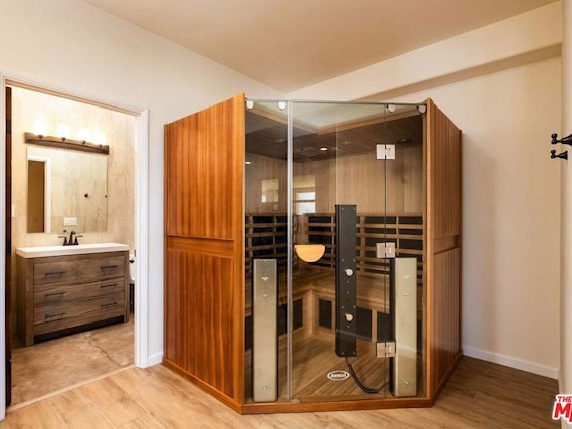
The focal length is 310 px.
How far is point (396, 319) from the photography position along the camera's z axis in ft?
7.32

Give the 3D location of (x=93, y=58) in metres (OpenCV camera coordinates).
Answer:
(-1.45, -1.18, 2.27)

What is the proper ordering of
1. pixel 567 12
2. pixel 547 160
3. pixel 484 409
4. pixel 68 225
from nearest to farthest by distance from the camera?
pixel 567 12, pixel 484 409, pixel 547 160, pixel 68 225

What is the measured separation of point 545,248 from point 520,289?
1.30 feet

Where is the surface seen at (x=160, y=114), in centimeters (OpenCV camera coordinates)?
(-112, -90, 269)

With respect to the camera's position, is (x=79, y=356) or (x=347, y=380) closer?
(x=347, y=380)

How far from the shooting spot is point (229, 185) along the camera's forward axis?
82.6 inches

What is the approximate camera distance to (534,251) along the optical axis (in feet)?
8.40

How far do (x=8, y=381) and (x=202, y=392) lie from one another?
1.27 metres

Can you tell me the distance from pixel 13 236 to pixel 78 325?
47.5 inches

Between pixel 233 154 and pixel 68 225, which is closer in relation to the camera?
pixel 233 154

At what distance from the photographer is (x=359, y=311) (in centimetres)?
235

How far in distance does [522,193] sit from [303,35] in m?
2.30

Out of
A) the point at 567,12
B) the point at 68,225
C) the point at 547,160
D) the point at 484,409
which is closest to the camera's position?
the point at 567,12

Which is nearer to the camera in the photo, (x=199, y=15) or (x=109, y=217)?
(x=199, y=15)

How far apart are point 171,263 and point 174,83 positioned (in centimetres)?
164

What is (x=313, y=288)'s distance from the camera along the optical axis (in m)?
2.35

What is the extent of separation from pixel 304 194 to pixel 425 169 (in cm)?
88

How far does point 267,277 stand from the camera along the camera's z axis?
2.14 metres

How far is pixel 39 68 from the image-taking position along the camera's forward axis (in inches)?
79.7

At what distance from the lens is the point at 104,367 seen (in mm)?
2583

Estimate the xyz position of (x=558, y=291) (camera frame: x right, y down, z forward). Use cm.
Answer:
(214, 61, 245)

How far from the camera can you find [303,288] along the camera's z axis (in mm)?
2310
